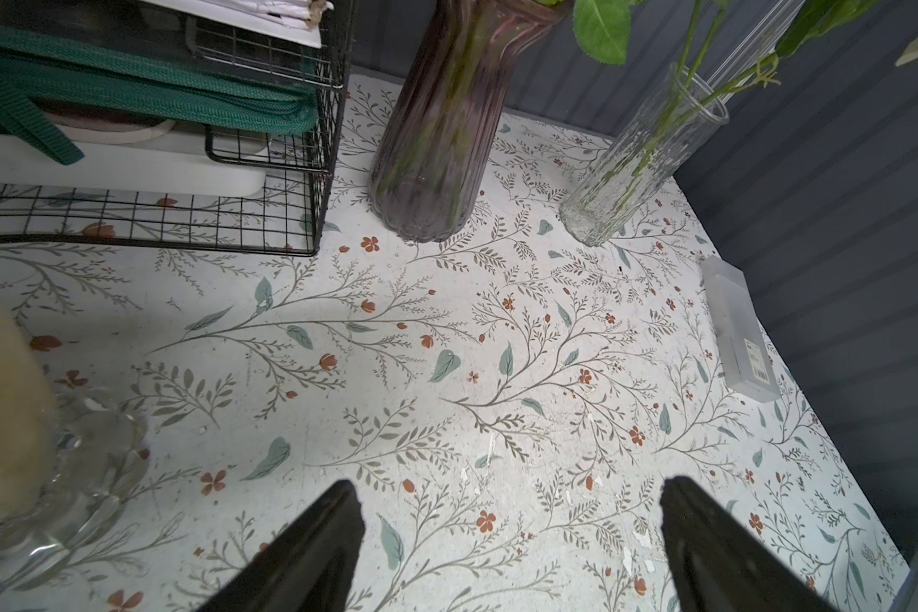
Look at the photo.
Figure out the distance from the fingertips to the dark purple vase at pixel (x=485, y=23). Use inches. Format: JSON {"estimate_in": 9.1}
